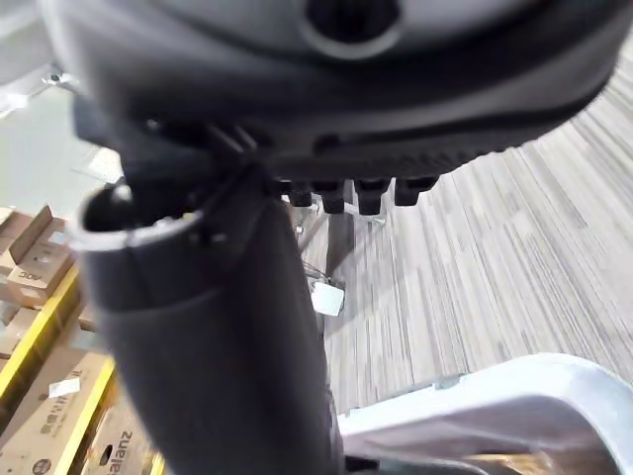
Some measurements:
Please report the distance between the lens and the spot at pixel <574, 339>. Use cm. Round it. 62 centimetres.
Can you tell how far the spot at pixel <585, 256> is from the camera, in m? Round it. Approximately 0.65 metres.
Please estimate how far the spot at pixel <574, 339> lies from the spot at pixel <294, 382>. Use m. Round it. Close to 0.79 metres.
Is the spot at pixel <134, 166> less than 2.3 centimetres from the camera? no
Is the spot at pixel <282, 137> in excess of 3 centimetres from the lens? yes
